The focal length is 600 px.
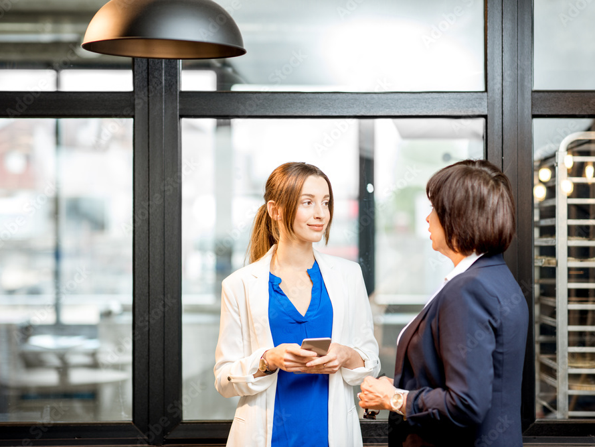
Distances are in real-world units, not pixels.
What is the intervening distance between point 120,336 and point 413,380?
188 centimetres

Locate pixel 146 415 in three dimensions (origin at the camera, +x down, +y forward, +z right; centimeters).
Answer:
(91, 285, -72)

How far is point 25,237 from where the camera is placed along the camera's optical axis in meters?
3.02

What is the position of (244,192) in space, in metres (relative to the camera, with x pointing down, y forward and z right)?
(-0.16, 3.03, -0.27)

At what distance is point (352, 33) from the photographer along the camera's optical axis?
296 centimetres

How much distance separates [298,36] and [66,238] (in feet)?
5.07

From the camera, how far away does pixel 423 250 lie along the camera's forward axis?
3012mm

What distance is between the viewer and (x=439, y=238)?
1.57 m

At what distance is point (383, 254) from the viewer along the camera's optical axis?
3.00 meters

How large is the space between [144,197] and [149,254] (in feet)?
0.89

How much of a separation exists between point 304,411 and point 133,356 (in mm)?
1167

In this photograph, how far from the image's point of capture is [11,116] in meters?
2.94

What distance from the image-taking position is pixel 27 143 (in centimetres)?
301

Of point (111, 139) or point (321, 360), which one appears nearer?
point (321, 360)

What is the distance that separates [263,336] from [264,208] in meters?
0.49

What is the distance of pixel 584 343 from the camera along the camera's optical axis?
9.50 ft

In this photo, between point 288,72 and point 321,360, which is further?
point 288,72

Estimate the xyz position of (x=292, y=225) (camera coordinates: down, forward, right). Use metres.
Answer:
(0.01, 2.07, -0.02)

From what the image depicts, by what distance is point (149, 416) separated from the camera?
2.84 m

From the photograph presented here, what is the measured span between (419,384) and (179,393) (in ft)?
5.34

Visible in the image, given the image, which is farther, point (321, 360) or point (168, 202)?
point (168, 202)
